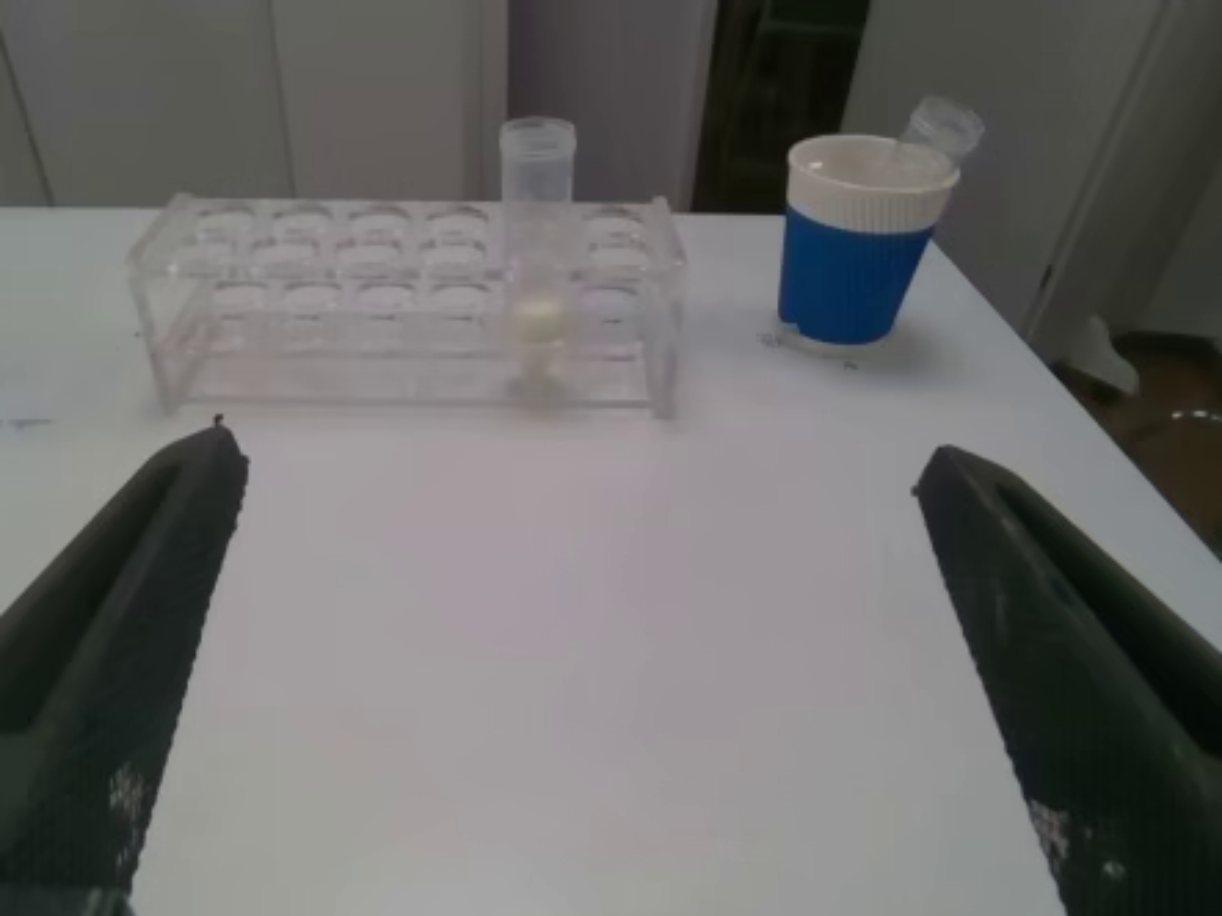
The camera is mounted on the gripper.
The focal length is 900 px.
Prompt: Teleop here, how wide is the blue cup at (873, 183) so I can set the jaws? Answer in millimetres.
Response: 62

